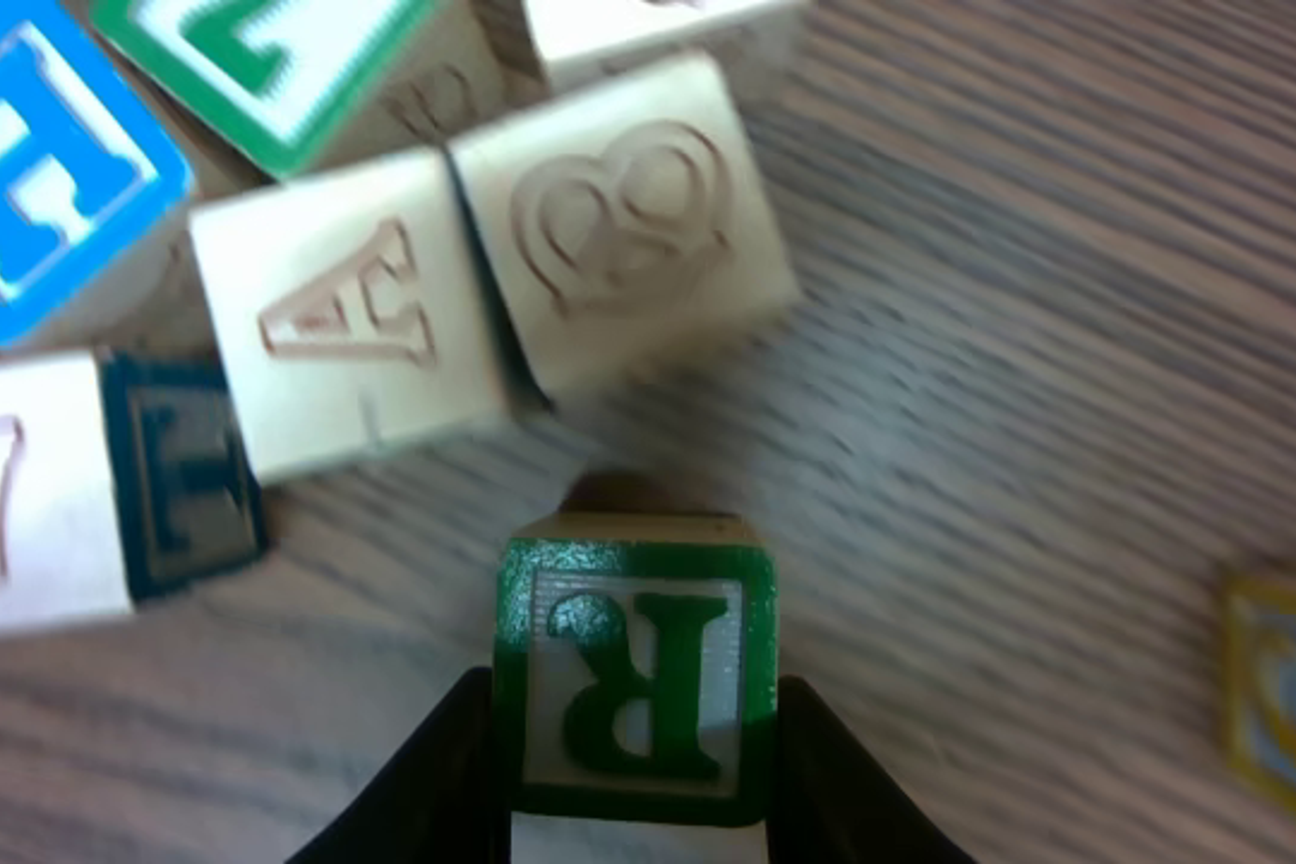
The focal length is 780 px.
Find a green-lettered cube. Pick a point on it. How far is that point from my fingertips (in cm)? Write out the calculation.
Where the fingertips would meet: pixel (655, 714), depth ≈ 9.5 cm
Green-lettered cube: pixel (332, 82), depth ≈ 8.4 cm
Forward = object depth - fingertip depth = 8.4 - 9.5 = -1.1 cm
Right of the fingertips ≈ -3.5 cm
Down from the fingertips ≈ -7.2 cm
Straight-line distance = √(forward² + right² + down²) = √((-1.1)² + (-3.5)² + (-7.2)²) = 8.1 cm
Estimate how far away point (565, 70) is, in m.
0.085
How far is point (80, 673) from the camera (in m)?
0.115
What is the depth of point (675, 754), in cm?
7.9
